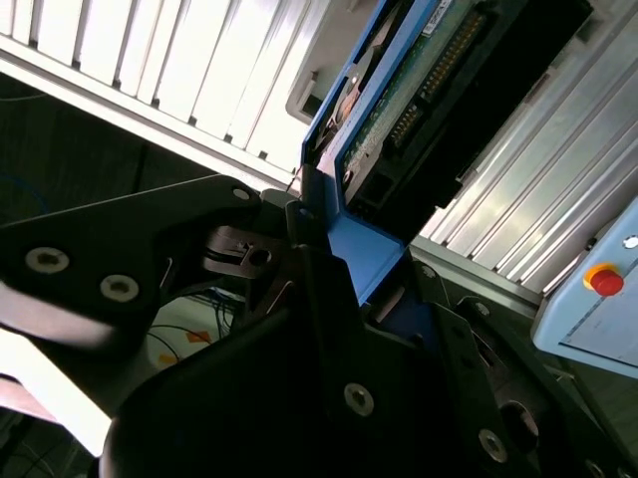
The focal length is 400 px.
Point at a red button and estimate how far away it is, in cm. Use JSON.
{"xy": [605, 283], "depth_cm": 42.9}
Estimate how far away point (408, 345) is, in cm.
9.2
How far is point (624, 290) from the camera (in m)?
0.458
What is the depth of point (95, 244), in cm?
7.3
